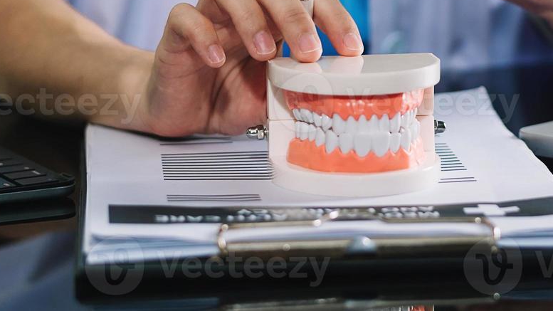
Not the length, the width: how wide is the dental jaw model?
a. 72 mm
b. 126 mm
a. 72 mm
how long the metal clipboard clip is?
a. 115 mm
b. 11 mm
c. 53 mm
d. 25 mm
a. 115 mm
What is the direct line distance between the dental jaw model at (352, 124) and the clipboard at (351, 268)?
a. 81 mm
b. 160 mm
a. 81 mm
